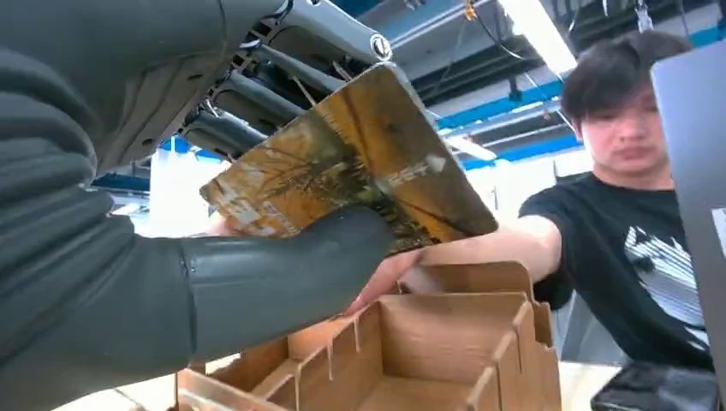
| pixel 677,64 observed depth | 19.1 centimeters |
